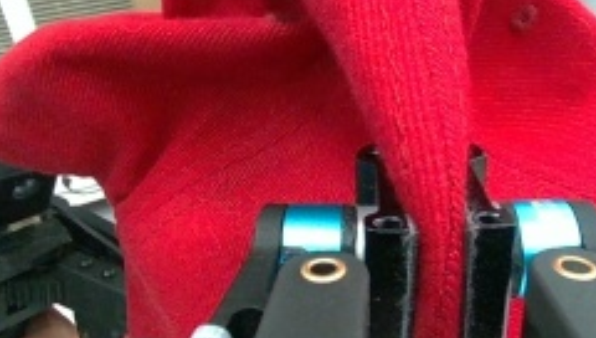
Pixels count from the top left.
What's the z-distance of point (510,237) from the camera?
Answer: about 0.081 meters
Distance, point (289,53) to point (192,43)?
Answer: about 0.024 meters
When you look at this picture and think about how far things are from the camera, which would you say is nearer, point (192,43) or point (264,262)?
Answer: point (264,262)
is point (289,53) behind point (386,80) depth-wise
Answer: yes
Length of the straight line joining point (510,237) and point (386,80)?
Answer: about 0.032 meters
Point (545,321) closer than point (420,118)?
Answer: yes
